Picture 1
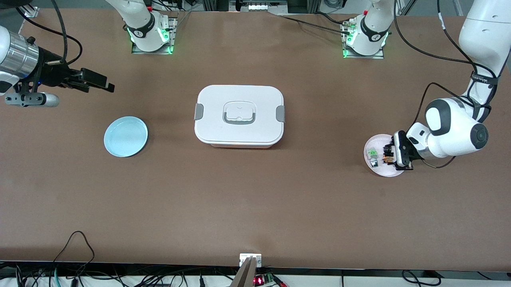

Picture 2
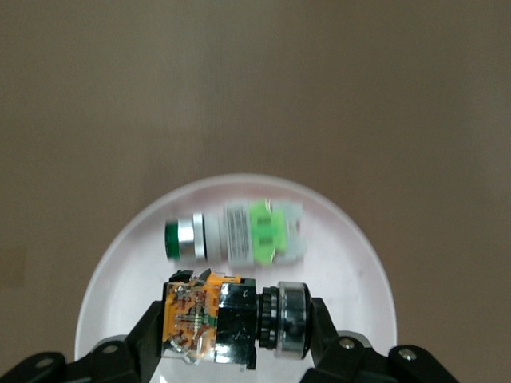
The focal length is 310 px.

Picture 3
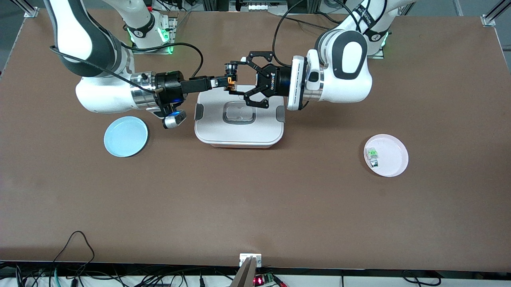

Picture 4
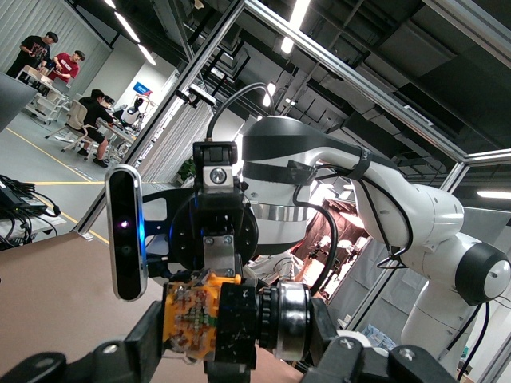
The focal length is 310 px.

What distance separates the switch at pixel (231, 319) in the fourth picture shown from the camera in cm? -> 13.9
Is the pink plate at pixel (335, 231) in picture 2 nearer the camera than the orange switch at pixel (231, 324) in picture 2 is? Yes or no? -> no
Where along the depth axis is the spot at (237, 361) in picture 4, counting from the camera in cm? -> 13.7
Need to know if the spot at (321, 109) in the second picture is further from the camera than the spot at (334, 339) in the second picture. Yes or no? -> yes
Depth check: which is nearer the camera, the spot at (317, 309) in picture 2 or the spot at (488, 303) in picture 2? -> spot at (317, 309) in picture 2
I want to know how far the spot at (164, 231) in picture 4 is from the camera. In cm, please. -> 25.7
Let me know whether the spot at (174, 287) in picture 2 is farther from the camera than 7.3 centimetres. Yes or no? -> yes
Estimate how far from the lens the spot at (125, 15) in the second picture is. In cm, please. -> 22.0
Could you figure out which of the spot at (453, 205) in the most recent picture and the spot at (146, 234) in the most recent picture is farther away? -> spot at (453, 205) in the most recent picture
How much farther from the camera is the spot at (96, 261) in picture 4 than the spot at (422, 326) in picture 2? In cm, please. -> 89.9
